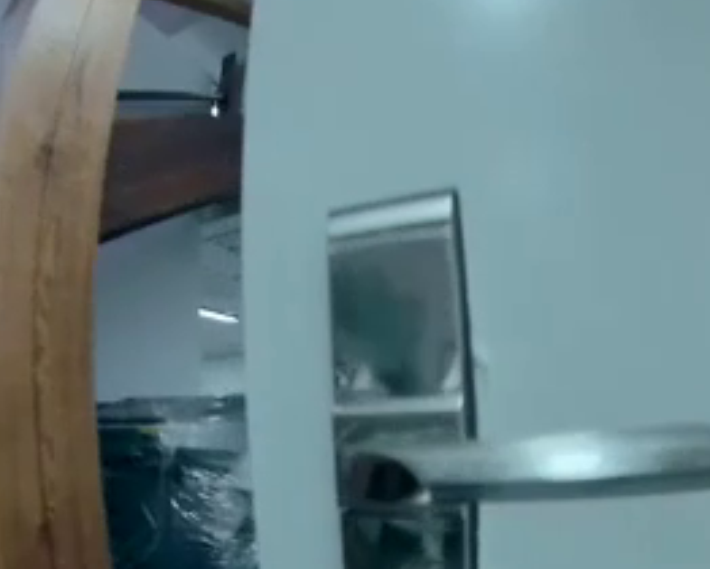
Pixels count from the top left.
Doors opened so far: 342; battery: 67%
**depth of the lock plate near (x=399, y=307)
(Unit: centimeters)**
18.0 cm

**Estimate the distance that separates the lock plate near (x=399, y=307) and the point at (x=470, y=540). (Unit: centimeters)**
10.6 cm

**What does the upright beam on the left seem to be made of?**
Wood

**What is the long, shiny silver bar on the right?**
A door handle

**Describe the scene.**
A pale blue-grey door with shiny metal hardware fills most of the view. To the left is an upright wooden beam, and past it is a room with a dark beam, a lit light and something dark under shiny, crinkled plastic.

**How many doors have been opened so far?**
So far, 342 doors have been opened.

